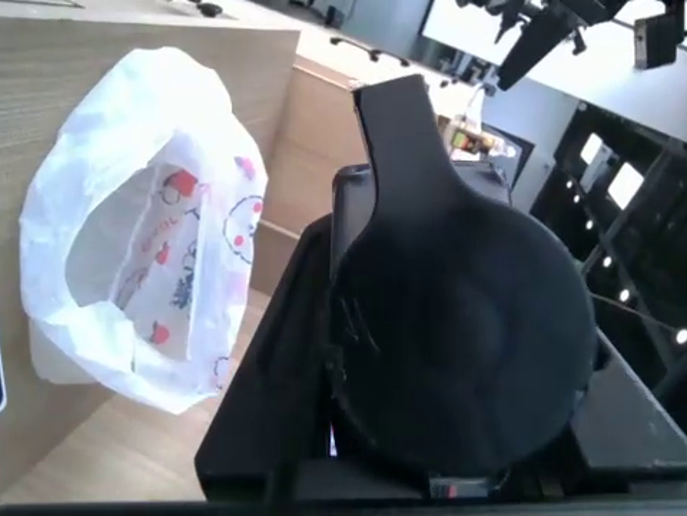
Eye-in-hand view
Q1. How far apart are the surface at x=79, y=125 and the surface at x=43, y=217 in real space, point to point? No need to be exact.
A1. ~3 inches

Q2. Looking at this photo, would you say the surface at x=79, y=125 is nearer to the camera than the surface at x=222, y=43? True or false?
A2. True

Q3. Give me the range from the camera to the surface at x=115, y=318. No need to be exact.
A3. ~20 inches

